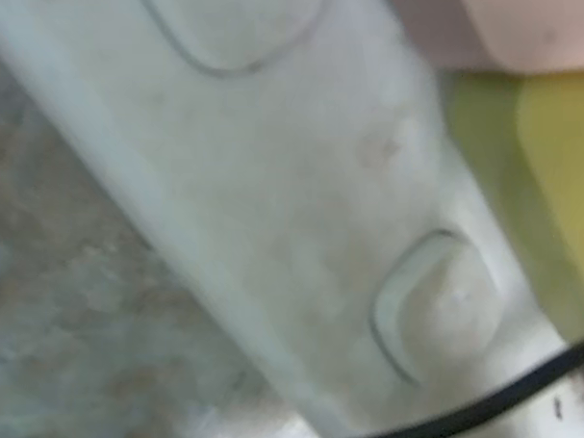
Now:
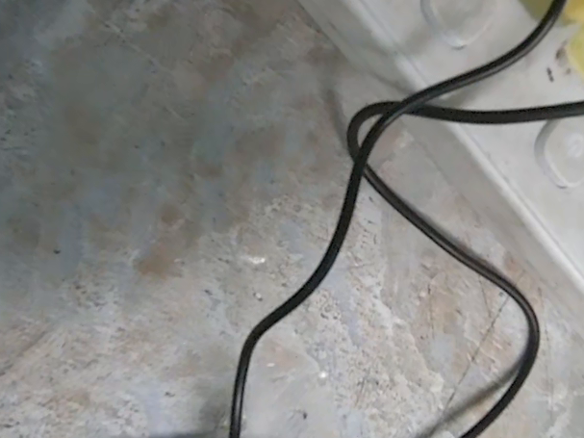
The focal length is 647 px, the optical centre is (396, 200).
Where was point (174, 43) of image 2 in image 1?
out of view
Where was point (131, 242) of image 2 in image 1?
out of view
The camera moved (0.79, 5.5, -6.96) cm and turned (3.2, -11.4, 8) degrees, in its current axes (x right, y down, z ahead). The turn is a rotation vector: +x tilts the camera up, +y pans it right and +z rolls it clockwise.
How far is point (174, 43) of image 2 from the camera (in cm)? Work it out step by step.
Same point in image 1: out of view, so can't triangulate
Depth by eye ≈ 15.0 cm
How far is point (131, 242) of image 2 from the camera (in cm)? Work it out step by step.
Same point in image 1: out of view, so can't triangulate
Depth by eye ≈ 14.9 cm
